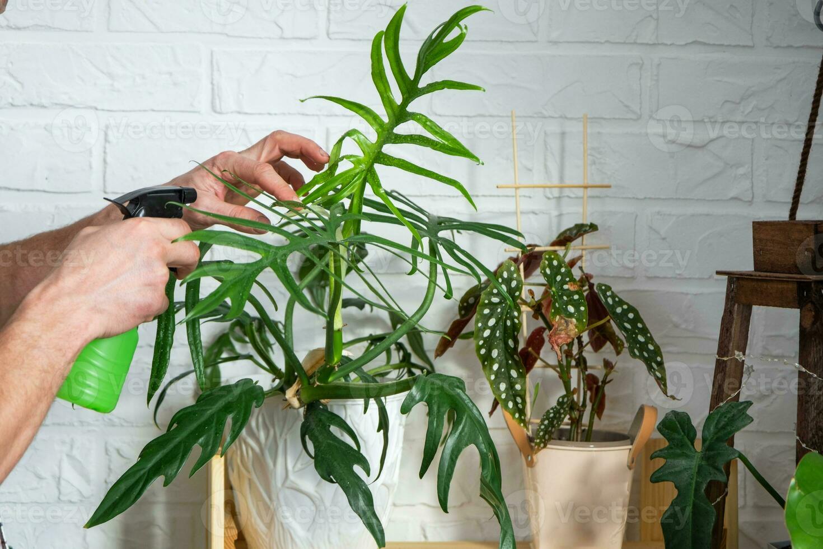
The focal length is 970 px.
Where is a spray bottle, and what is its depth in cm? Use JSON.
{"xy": [121, 348], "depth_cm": 83.3}
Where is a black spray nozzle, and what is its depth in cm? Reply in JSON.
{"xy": [155, 201], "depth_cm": 83.7}
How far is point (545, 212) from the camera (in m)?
1.206
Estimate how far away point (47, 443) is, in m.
1.185
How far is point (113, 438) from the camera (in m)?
1.193
